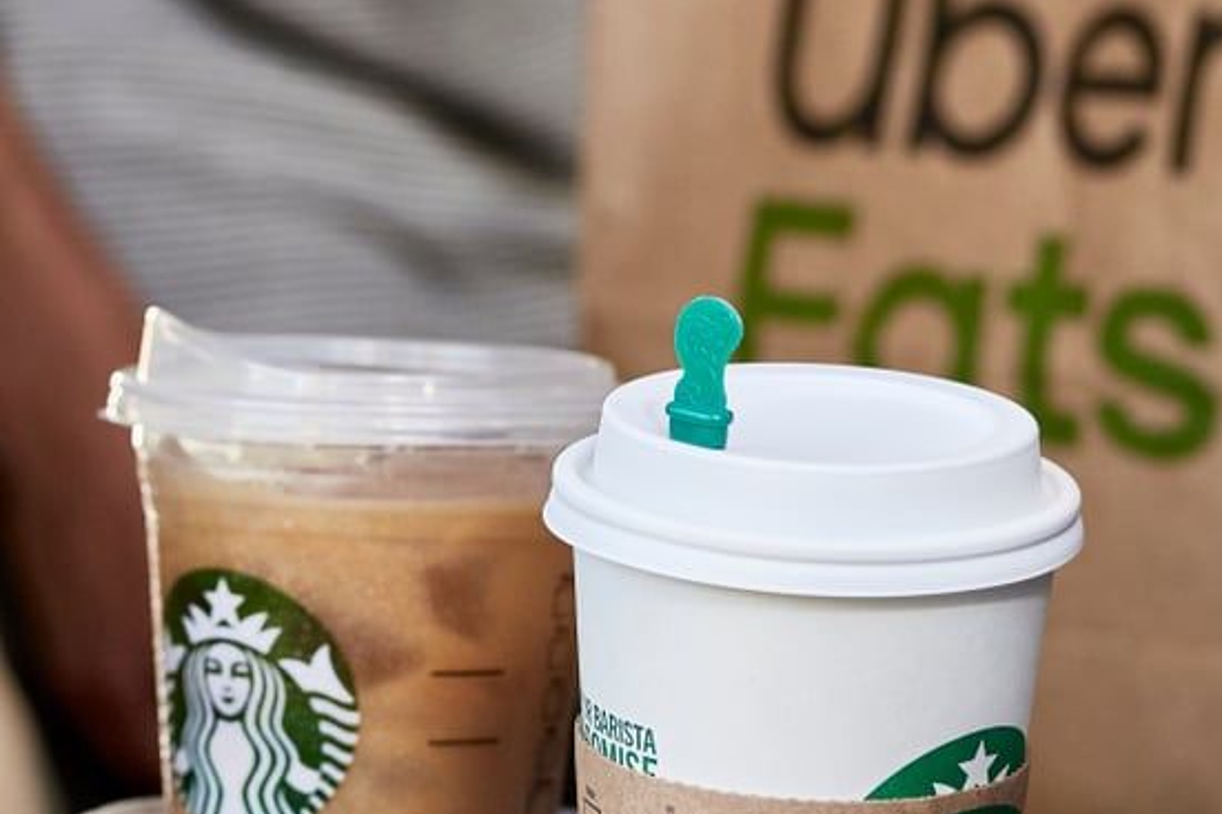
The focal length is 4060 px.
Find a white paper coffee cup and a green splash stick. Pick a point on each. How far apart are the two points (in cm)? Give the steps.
White paper coffee cup: pixel (817, 584), depth: about 69.4 cm
Green splash stick: pixel (704, 373), depth: about 72.1 cm
Gap across the image: about 4.1 cm
Depth gap = 72.1 - 69.4 = 2.7 cm
Straight-line distance = sqrt(gap across the image^2 + depth gap^2) = sqrt(4.1^2 + 2.7^2) = 4.9 cm
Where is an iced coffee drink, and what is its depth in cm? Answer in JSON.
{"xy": [362, 615], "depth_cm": 78.5}
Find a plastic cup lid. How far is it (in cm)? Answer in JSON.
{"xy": [821, 486], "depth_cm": 69.8}
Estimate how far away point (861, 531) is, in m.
0.699
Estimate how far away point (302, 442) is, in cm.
78.9
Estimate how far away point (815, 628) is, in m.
0.701
